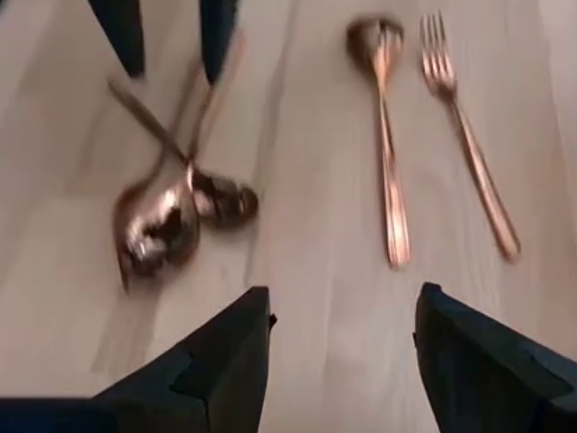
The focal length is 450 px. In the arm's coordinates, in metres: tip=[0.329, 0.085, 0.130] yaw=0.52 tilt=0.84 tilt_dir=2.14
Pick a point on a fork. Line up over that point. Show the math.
Fork: at (440, 77)
Where the gripper would land: (336, 382)
Gap right in the image ≈ 0.080 m
Gap up in the image ≈ 0.204 m
Image right, in the arm's axes = (cos(yaw), sin(yaw)) = (cos(0.52), sin(0.52)) = (0.868, 0.497)
Image up, in the arm's axes = (-sin(yaw), cos(yaw)) = (-0.497, 0.868)
Move = gap right × image right + gap up × image up = 0.080 × (0.868, 0.497) + 0.204 × (-0.497, 0.868) = (-0.032, 0.217) m
Goal = tip + move = (0.329, 0.085) + (-0.032, 0.217) = (0.297, 0.302) m
Distance to move = √((-0.032)² + 0.217²) = 0.219 m
Lined up before the move (within 0.02 m)? 0.219 ≥ 0.02, so no
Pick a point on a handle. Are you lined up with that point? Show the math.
Handle: at (393, 200)
Where the gripper would land: (336, 382)
Gap right in the image ≈ 0.037 m
Gap up in the image ≈ 0.105 m
Image right, in the arm's axes = (cos(yaw), sin(yaw)) = (cos(0.52), sin(0.52)) = (0.868, 0.497)
Image up, in the arm's axes = (-sin(yaw), cos(yaw)) = (-0.497, 0.868)
Move = gap right × image right + gap up × image up = 0.037 × (0.868, 0.497) + 0.105 × (-0.497, 0.868) = (-0.020, 0.110) m
Goal = tip + move = (0.329, 0.085) + (-0.020, 0.110) = (0.309, 0.195) m
Distance to move = √((-0.020)² + 0.110²) = 0.112 m
Lined up (within 0.02 m)? 0.112 ≥ 0.02, so no
